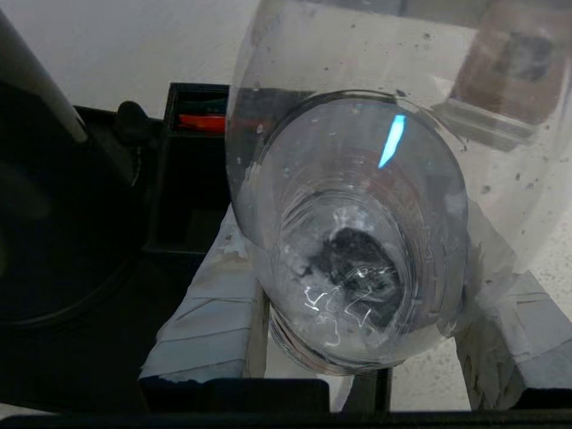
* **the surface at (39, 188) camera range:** 23 cm
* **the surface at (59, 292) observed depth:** 27 cm
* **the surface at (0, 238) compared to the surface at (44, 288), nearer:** the surface at (0, 238)
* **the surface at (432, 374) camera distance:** 27 cm
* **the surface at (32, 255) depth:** 24 cm
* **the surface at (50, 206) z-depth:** 24 cm
